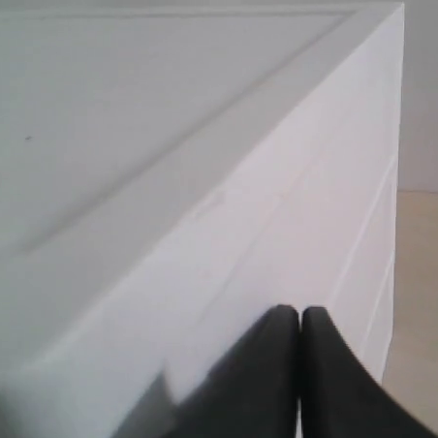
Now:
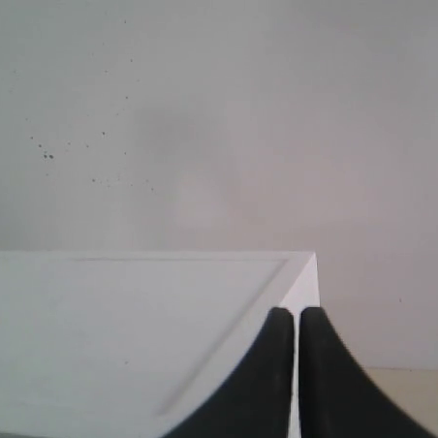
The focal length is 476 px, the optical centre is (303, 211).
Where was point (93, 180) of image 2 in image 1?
out of view
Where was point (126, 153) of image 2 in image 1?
out of view
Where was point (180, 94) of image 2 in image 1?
out of view
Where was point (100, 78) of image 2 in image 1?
out of view
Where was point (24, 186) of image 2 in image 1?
out of view
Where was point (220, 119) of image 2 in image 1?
out of view
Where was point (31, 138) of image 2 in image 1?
out of view
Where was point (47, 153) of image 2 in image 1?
out of view
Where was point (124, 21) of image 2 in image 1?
out of view
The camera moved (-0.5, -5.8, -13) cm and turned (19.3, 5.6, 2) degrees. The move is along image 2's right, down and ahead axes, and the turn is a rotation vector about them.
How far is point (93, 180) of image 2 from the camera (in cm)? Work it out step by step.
Same point in image 1: out of view, so can't triangulate
Estimated depth ≈ 68.7 cm
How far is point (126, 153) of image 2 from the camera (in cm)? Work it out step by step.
Same point in image 1: out of view, so can't triangulate
Estimated depth ≈ 66.5 cm
